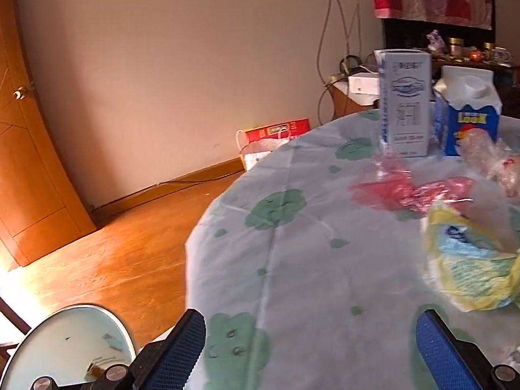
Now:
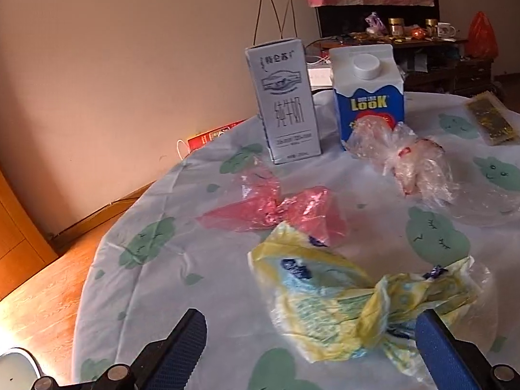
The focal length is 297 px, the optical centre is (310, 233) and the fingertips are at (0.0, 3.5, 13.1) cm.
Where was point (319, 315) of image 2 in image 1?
[471, 274]
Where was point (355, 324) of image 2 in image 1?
[505, 278]
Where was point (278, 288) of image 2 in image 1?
[431, 253]
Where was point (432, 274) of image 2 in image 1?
out of view
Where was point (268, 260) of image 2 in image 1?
[436, 226]
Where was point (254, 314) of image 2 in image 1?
[406, 275]
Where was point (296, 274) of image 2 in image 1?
[459, 239]
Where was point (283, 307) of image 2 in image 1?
[437, 268]
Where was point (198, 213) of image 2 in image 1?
[326, 188]
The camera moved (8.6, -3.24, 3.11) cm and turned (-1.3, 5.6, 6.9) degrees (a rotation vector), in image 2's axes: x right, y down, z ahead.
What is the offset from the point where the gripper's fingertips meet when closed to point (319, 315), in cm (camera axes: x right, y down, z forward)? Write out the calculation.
In image 1: (471, 274)
Lens distortion: too large to triangulate
Depth: about 14.4 cm
Right of the camera = (x - centre x) * depth / focal length = (319 - 310) * 14.4 / 297 = 0.4 cm
Down from the camera = (y - centre y) * depth / focal length = (315 - 233) * 14.4 / 297 = 4.0 cm
Offset = (right, down, depth) - fingertips = (0.4, 4.0, 14.4) - (0.0, 3.5, 13.1) = (0.4, 0.5, 1.3) cm
Between the fingers? maybe
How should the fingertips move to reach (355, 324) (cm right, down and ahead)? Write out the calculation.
In image 1: (505, 278)
Lens distortion: too large to triangulate
Depth: about 13.2 cm
Right of the camera: about 2.1 cm
Down from the camera: about 4.2 cm
Offset = (right, down, depth) - fingertips = (2.1, 4.2, 13.2) - (0.0, 3.5, 13.1) = (2.1, 0.7, 0.1) cm
Between the fingers? maybe
